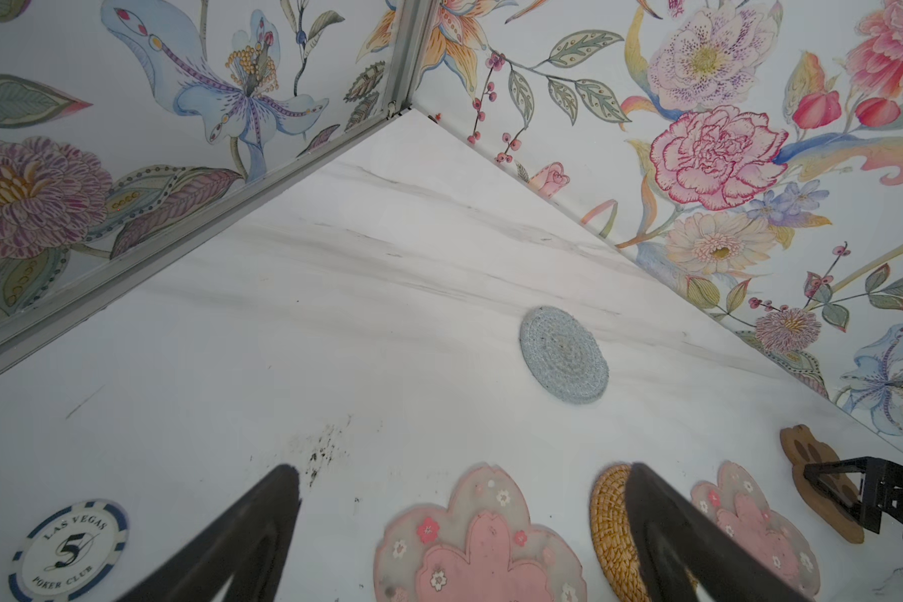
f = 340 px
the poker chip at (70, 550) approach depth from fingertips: 0.04 m
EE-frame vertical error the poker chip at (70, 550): down: 0.09 m
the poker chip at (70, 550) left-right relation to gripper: left
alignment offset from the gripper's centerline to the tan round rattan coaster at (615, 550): right: 0.13 m, down: 0.21 m
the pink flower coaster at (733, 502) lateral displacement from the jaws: right: 0.28 m
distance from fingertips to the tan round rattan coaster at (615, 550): 0.26 m
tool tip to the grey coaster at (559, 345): 0.30 m
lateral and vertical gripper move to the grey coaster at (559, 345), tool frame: right: 0.11 m, down: 0.13 m
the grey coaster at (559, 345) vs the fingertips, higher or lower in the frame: higher
